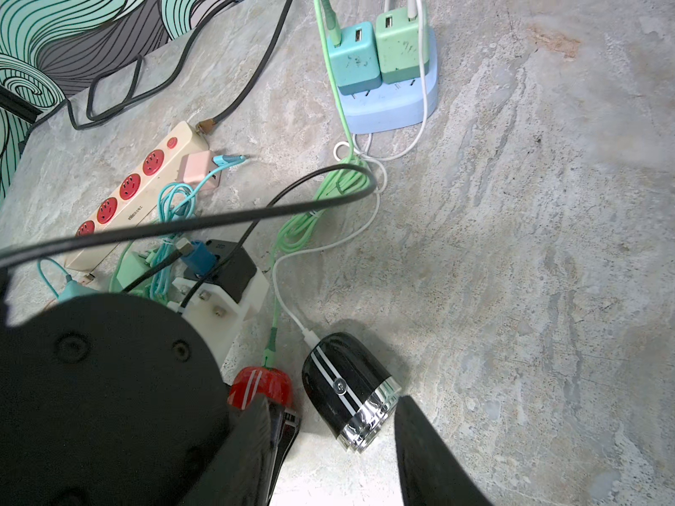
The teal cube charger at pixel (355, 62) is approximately 41 millimetres in width.
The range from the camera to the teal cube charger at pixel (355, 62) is 253 millimetres.
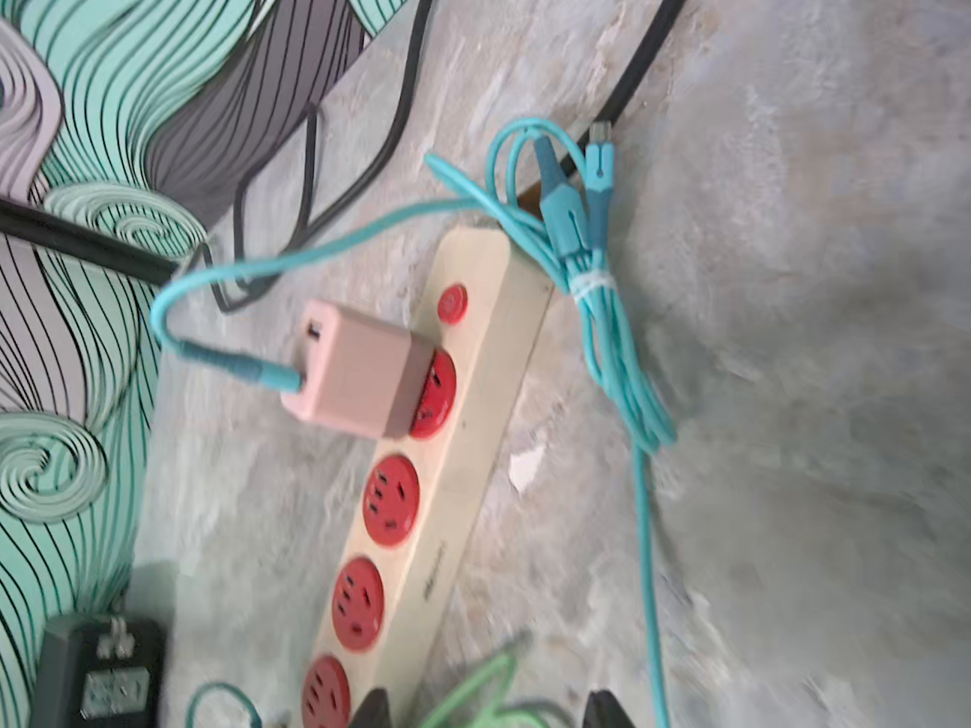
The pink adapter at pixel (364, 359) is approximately 48 millimetres in width.
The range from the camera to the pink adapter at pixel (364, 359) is 182 millimetres.
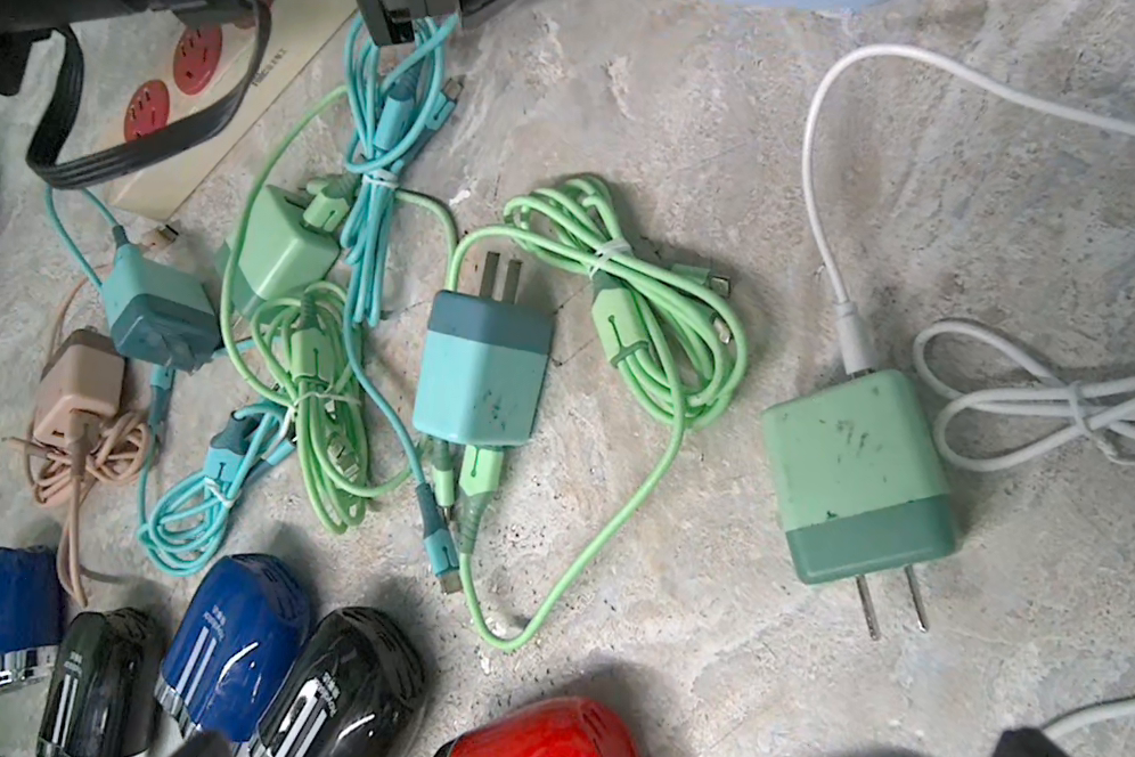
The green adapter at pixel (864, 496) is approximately 42 millimetres in width.
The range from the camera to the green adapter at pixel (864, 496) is 199 millimetres.
